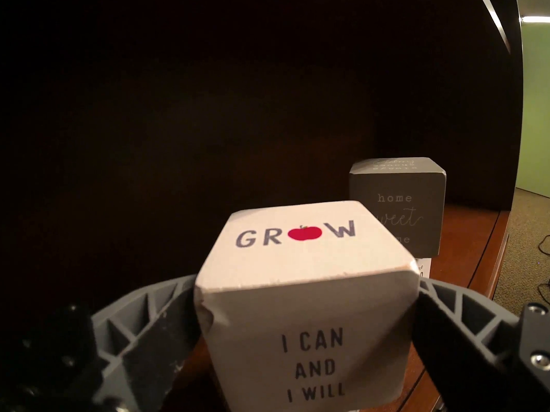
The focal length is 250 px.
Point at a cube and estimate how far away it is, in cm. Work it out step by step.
Location: (306, 291)
Edges: (199, 321), (416, 299)
Apparent span = √((416 - 199)² + (321 - 299)²) = 218 px
Physical span ≈ 7.4 cm
Depth = focal length × physical span / apparent span = 250 × 7.4 / 218 = 8.5 cm
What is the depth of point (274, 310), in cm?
8.0
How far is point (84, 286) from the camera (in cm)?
23.0
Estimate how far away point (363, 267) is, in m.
0.08
